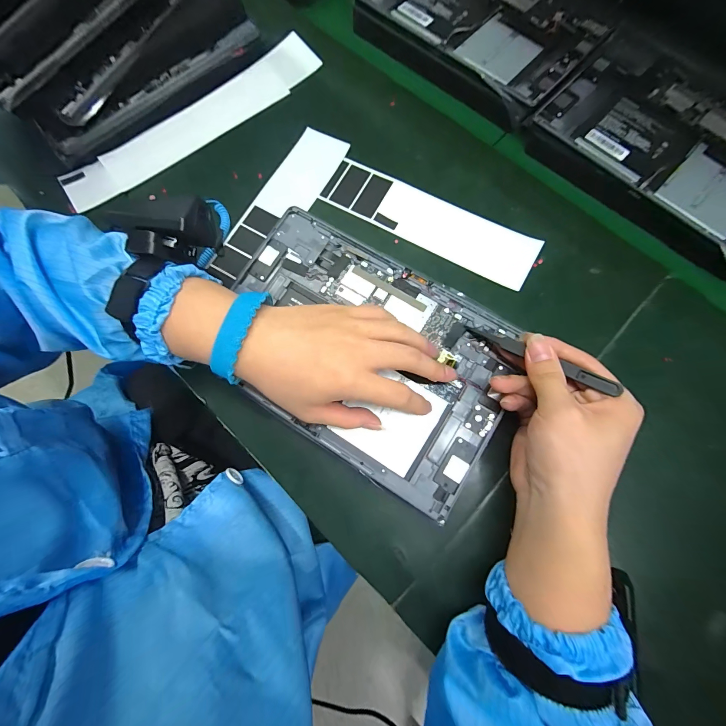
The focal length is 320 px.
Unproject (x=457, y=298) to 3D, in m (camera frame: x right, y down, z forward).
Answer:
(0.081, -0.056, 0.273)

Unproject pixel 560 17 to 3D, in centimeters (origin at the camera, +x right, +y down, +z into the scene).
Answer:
(22.2, -38.8, 35.6)

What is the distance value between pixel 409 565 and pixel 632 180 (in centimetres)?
41.0

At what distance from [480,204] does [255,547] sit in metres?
0.382

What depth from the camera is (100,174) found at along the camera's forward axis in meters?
0.354

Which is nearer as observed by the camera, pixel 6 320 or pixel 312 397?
pixel 312 397

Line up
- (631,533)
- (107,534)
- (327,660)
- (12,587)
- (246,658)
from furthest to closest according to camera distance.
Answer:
1. (327,660)
2. (631,533)
3. (107,534)
4. (246,658)
5. (12,587)

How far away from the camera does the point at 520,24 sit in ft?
1.185

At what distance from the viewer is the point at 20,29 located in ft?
0.860

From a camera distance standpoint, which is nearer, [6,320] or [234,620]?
[234,620]

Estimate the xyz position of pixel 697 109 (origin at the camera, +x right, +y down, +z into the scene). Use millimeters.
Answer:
(343, -260, 325)

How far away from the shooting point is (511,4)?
0.370 metres

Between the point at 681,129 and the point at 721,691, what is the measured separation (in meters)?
0.525

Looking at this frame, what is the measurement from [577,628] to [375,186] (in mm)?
387

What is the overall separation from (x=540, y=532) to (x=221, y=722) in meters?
0.204

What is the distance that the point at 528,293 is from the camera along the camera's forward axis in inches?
11.87

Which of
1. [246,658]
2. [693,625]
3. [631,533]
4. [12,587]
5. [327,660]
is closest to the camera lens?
[12,587]

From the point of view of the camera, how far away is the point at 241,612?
210mm

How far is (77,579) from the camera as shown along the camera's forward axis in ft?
0.586

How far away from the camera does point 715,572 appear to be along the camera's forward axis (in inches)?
13.23

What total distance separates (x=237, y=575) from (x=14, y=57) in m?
0.467

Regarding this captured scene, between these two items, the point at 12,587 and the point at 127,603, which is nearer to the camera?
the point at 12,587

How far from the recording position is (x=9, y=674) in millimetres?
138
